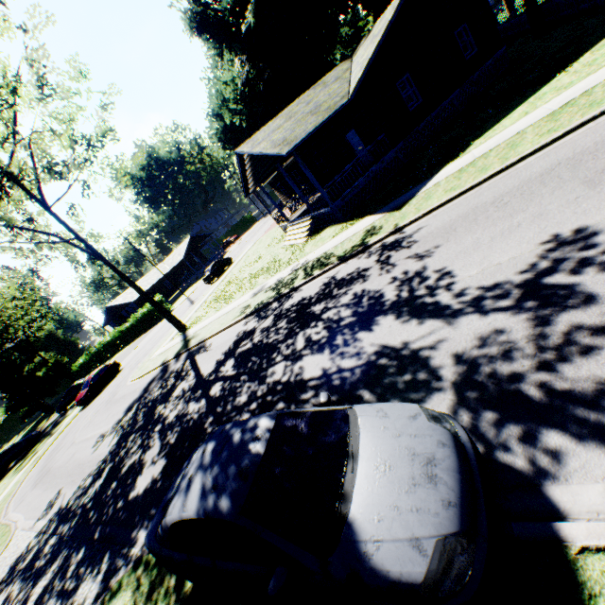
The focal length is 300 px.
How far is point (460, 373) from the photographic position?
15.0 ft

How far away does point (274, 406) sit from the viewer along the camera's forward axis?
7266 mm

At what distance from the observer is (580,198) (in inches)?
224

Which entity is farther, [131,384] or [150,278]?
[150,278]

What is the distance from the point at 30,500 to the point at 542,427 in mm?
22534

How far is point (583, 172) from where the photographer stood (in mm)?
6227

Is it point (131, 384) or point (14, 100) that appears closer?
point (14, 100)

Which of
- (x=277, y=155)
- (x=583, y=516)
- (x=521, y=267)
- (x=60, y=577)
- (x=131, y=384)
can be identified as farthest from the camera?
(x=131, y=384)

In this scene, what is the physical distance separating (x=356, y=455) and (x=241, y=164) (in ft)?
67.6

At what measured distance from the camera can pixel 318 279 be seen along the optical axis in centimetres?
1213

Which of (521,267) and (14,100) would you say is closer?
(521,267)

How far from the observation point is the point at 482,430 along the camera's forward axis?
3775 mm

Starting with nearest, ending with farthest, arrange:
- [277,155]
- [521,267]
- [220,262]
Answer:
[521,267] < [277,155] < [220,262]

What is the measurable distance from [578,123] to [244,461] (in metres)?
10.8

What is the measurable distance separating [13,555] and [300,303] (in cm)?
1401

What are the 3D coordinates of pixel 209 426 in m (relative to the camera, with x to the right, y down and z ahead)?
(-2.65, 3.54, 8.62)

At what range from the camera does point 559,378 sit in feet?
12.0

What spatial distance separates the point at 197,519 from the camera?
354 cm

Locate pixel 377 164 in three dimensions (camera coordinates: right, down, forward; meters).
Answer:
(4.05, -7.42, 16.31)

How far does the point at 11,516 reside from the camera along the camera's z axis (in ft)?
51.5

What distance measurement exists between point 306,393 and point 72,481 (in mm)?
13403

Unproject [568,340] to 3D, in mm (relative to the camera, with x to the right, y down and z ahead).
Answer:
(3429, 493, 3898)

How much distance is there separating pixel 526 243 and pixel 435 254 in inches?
81.5
